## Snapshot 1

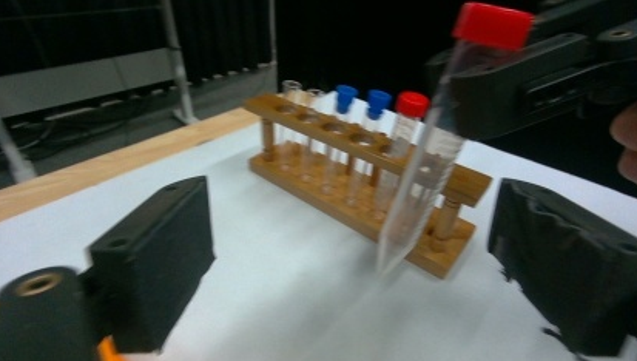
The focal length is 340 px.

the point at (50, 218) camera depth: 31.6 cm.
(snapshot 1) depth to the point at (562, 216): 6.9 cm.
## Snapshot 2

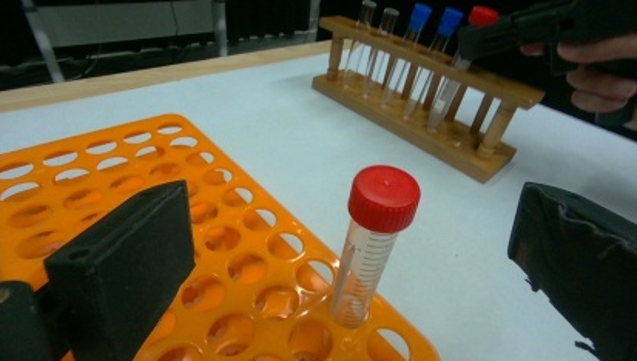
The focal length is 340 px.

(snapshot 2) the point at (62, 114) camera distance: 32.2 cm.
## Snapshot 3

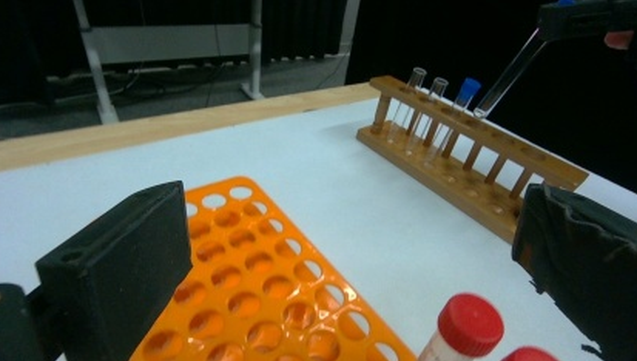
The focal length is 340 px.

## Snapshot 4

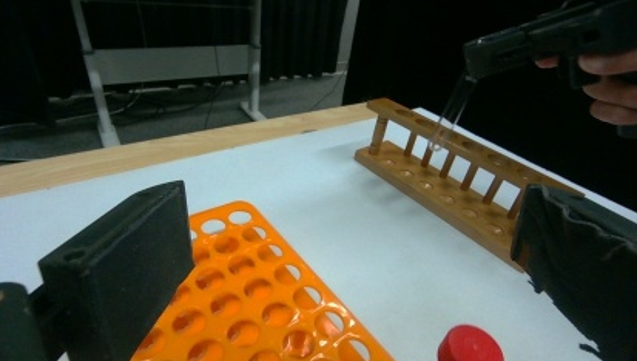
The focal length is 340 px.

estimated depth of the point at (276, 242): 24.8 cm.
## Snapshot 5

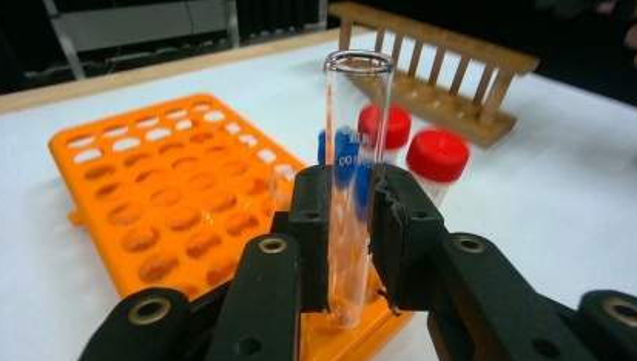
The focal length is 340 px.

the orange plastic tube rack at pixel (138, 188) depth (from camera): 19.5 cm.
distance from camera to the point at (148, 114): 26.1 cm.
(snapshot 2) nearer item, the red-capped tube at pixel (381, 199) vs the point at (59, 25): The red-capped tube at pixel (381, 199).
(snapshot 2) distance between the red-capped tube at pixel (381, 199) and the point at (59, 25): 175.4 cm.
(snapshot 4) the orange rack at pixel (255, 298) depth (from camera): 21.1 cm.
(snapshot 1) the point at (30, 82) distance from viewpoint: 131.3 cm.
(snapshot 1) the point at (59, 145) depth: 159.8 cm.
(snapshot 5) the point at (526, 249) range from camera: 24.2 cm.
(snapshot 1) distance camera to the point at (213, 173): 38.5 cm.
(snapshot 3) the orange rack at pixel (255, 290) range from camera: 19.6 cm.
